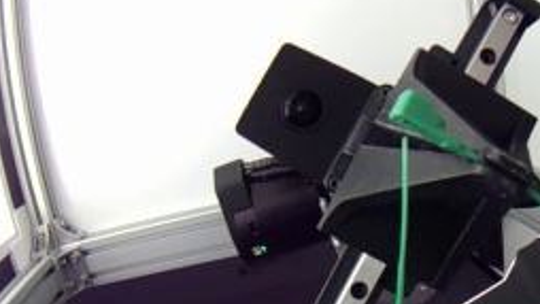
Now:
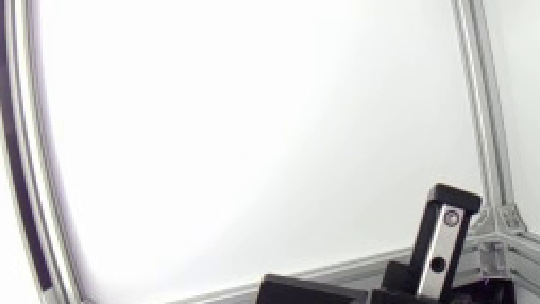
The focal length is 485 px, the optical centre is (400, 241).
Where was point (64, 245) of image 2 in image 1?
[39, 160]
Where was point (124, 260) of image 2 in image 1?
[100, 175]
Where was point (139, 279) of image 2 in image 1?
[114, 196]
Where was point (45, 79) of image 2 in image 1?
out of view
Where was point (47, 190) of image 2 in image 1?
[24, 102]
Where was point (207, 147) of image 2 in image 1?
[193, 57]
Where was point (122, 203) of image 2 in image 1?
[100, 114]
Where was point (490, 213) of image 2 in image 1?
hidden
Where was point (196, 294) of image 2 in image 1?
[174, 211]
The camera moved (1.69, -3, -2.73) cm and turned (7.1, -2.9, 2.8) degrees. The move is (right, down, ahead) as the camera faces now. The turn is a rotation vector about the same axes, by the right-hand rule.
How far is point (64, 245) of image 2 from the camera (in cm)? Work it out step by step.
In image 1: (39, 160)
Lens distortion: too large to triangulate
Depth by eye: about 64.8 cm
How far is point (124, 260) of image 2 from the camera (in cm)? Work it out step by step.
In image 1: (100, 175)
Lens distortion: too large to triangulate
Depth by eye: about 70.0 cm
